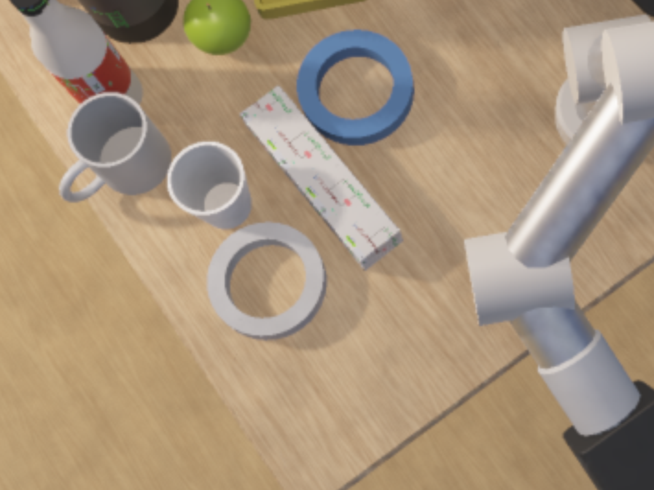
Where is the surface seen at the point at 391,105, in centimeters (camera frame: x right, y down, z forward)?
(6.2, -13.5, 119.7)

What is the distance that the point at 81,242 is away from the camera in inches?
76.32

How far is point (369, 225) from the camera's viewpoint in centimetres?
115.4

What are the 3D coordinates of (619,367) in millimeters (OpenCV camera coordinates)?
(223, 94, 922)

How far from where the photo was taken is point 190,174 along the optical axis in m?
1.18

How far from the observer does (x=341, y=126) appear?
1199 mm

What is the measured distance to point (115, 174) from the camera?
1.17 meters

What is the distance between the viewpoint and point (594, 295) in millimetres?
1146

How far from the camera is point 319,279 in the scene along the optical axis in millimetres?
1163

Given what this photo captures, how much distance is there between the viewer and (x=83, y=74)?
1.15m

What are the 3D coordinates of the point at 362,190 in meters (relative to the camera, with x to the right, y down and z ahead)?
(0.033, -0.051, 1.164)

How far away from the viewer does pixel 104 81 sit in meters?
1.17
